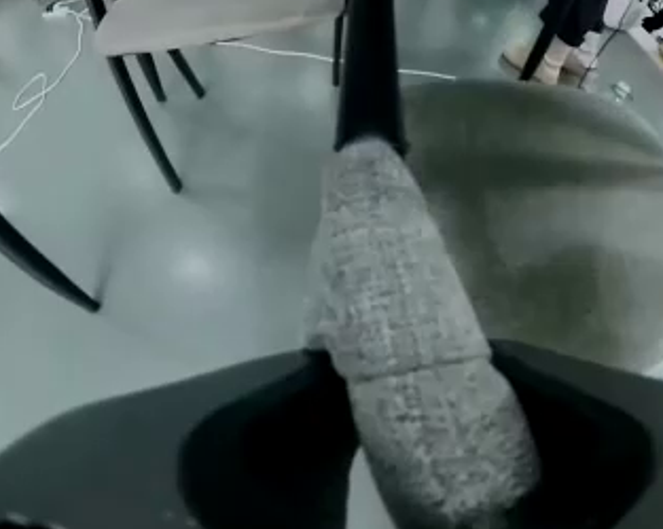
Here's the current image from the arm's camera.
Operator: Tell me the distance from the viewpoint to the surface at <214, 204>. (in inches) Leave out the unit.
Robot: 31.5
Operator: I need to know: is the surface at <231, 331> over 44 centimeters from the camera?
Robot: yep
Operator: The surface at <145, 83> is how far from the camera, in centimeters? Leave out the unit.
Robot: 95.5
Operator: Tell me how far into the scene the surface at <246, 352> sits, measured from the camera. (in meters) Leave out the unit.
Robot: 0.690
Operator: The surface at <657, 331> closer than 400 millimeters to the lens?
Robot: yep
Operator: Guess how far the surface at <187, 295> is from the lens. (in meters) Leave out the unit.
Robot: 0.732
